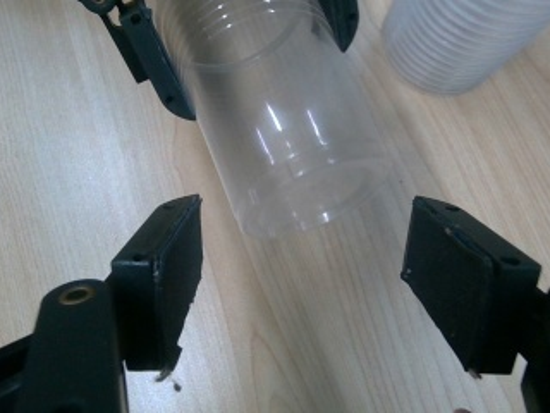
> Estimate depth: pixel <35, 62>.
206 mm.
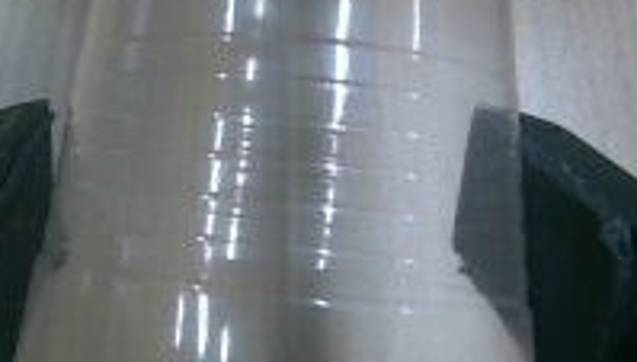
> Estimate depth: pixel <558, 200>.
84 mm.
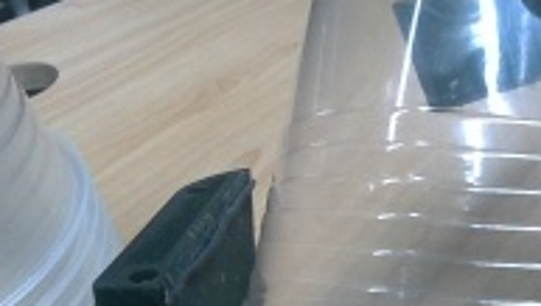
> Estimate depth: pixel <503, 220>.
66 mm.
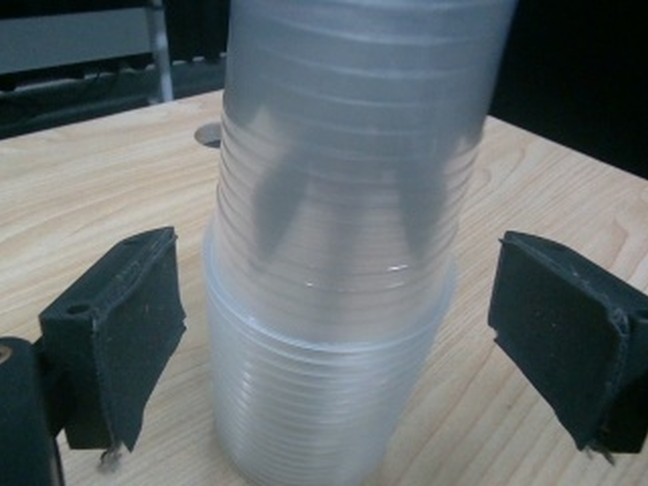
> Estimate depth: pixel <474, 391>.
202 mm.
